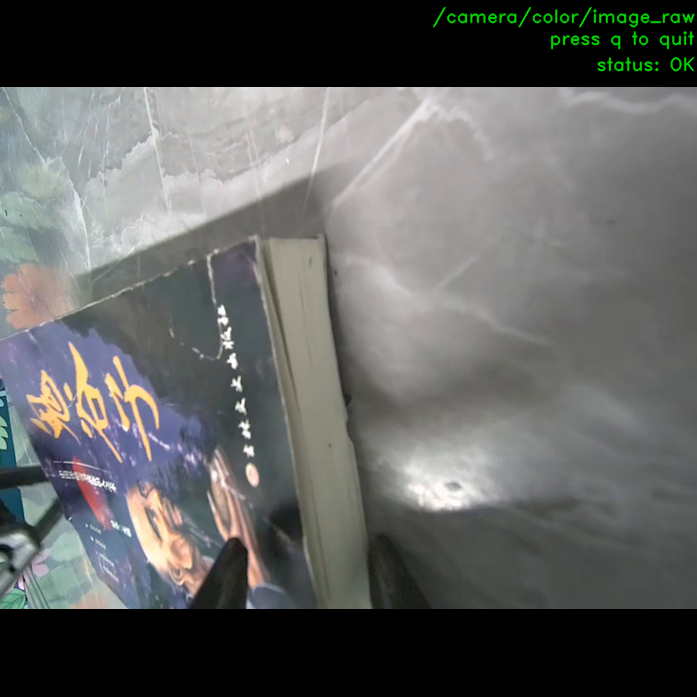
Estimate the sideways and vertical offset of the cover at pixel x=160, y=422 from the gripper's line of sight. 4.3 cm left, 1.2 cm up.
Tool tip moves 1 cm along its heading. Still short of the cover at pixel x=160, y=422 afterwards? Yes.
